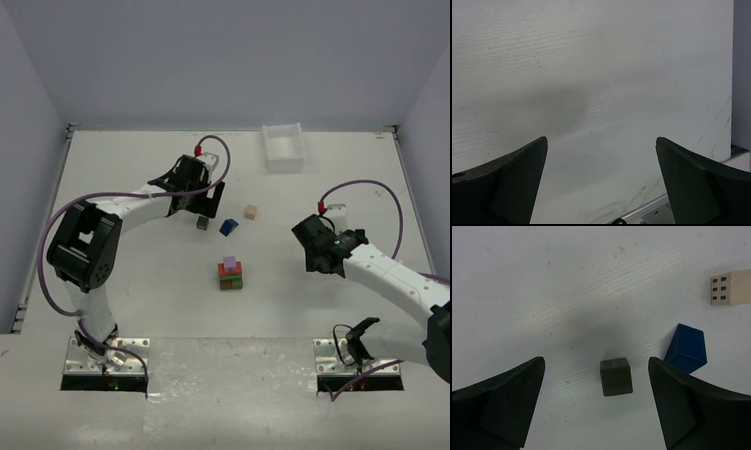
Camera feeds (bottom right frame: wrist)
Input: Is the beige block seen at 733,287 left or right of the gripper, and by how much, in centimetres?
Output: About 12.5 cm to the right.
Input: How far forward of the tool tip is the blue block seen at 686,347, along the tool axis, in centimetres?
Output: Looks like 3.2 cm.
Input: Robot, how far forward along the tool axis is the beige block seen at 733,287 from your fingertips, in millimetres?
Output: Approximately 62 mm.
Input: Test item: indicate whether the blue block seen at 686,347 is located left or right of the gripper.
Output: Right.
